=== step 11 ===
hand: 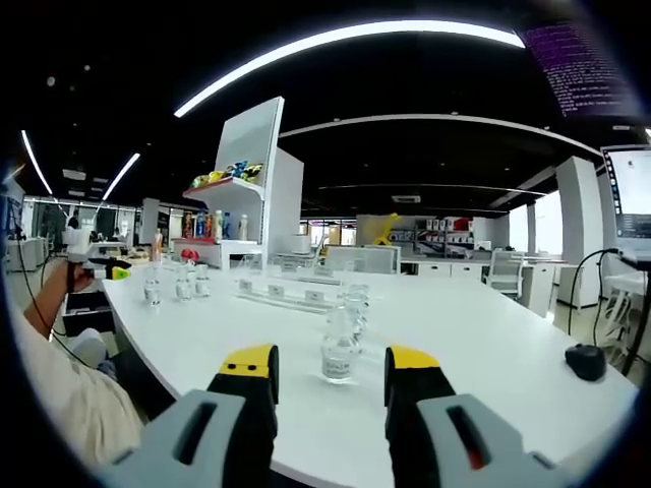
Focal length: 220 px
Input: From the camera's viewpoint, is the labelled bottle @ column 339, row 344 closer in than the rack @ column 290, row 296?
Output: yep
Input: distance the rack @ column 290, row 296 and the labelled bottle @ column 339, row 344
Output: About 12.9 inches, straight-line.
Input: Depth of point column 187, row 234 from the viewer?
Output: Looks like 53.5 inches.
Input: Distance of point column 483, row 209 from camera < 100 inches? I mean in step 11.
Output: nope
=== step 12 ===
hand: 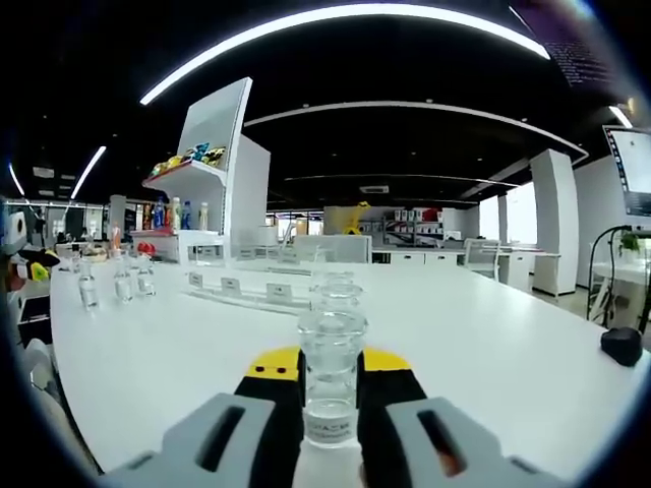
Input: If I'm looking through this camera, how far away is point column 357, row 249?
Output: Somewhere near 48.5 inches.
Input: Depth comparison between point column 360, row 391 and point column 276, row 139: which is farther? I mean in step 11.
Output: Point column 276, row 139.
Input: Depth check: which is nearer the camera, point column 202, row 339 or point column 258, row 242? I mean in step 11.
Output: Pretty sure it's point column 202, row 339.
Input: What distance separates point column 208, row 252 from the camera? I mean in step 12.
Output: Approximately 18.4 inches.
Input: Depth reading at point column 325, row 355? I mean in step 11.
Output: Depth: 8.8 inches.
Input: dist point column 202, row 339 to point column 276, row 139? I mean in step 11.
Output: That's roughly 58.9 inches.
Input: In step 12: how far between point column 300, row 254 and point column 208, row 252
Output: It comes to 9.8 inches.
